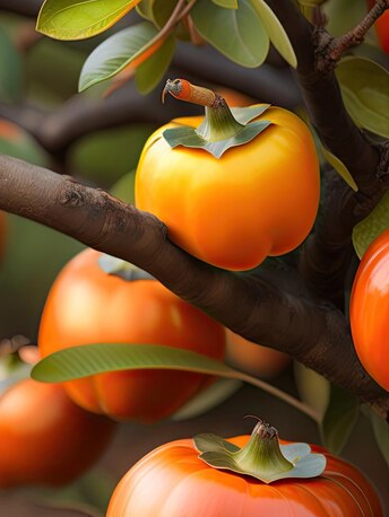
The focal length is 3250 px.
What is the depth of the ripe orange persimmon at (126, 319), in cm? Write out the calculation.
Edge pixels: (48, 292), (208, 385)
Physical size ~ 6.5 cm
Size in the image = sqrt((208 - 48)**2 + (385 - 292)**2) = 185 px
Distance = focal length * physical size / size in the image = 3250 * 6.5 / 185 = 114.2 cm
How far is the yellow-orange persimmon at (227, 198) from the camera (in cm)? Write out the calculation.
Edge pixels: (134, 188), (319, 188)
Physical size ~ 5.9 cm
Size in the image = 319 - 134 = 185 px
Distance = focal length * physical size / size in the image = 3250 * 5.9 / 185 = 103.6 cm
